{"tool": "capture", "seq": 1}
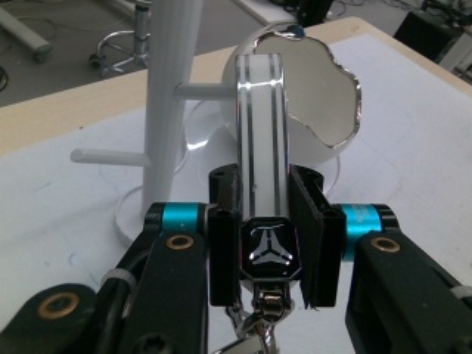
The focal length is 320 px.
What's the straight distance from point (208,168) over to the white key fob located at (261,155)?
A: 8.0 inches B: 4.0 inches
A
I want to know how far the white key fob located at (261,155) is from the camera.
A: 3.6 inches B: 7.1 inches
A
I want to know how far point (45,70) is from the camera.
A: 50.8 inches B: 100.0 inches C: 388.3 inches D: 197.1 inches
A
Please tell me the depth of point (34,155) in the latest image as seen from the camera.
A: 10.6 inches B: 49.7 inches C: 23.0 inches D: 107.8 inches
A
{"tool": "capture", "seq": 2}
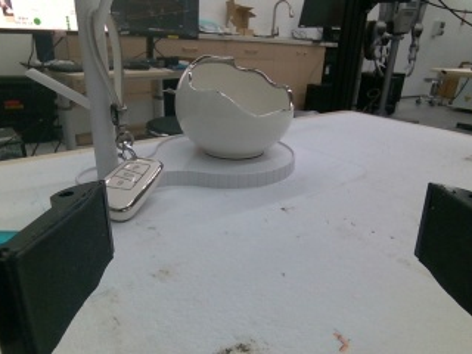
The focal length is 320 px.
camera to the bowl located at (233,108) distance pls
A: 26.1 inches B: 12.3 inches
B
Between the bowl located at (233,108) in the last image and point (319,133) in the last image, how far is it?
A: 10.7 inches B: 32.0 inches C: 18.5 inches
A
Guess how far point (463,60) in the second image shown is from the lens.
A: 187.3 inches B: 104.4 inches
A
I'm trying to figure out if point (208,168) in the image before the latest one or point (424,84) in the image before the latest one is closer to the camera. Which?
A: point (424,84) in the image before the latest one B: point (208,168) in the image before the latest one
B
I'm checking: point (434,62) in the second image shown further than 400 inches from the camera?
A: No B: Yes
A
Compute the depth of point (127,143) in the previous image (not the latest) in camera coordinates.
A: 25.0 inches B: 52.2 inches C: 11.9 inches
C
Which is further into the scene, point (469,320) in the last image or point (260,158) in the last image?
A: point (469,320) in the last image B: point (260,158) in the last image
B
